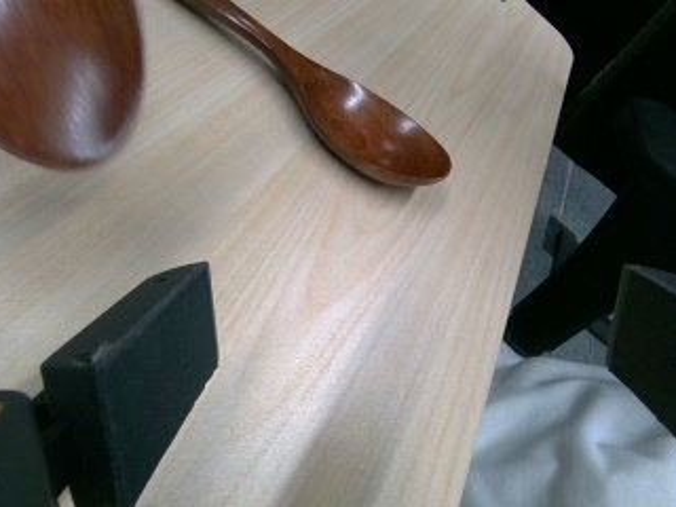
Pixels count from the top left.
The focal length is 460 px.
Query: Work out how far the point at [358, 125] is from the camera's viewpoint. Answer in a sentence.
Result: From the viewpoint of this photo, the point at [358, 125] is 0.180 m away.
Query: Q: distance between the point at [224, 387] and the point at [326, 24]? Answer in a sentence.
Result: The real-world distance between the point at [224, 387] and the point at [326, 24] is approximately 0.178 m.
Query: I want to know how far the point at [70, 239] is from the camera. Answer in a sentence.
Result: The depth of the point at [70, 239] is 0.124 m.
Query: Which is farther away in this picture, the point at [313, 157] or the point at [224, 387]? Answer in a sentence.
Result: Between the point at [313, 157] and the point at [224, 387], the object deeper in the scene is the point at [313, 157].
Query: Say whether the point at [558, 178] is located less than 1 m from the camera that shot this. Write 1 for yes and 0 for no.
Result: 0
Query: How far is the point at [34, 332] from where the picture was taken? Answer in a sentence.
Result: The distance from the camera to the point at [34, 332] is 0.111 m.
